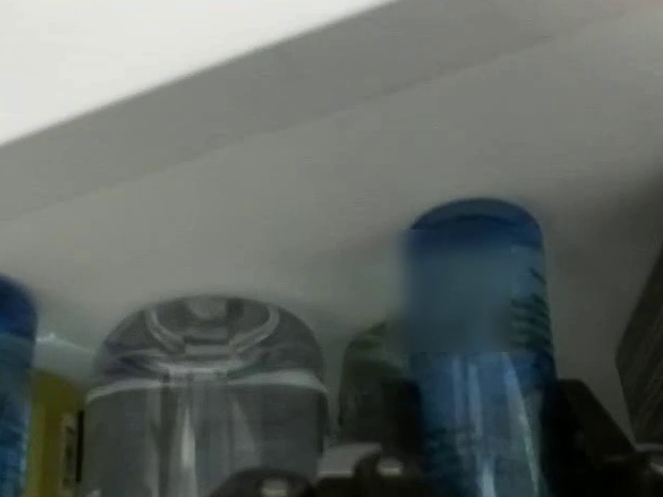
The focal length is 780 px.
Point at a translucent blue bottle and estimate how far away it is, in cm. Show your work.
Position in the image: (479, 325)
Endpoints: (421, 412), (543, 397)
Apparent span = √((543 − 421)² + (412 − 397)²) = 123 px
True span ≈ 2.4 cm
Depth = focal length × true span ÷ apparent span = 780 × 2.4 ÷ 123 = 15.2 cm
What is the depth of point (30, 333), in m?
0.186
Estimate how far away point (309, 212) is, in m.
0.166
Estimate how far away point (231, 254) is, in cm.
17.9
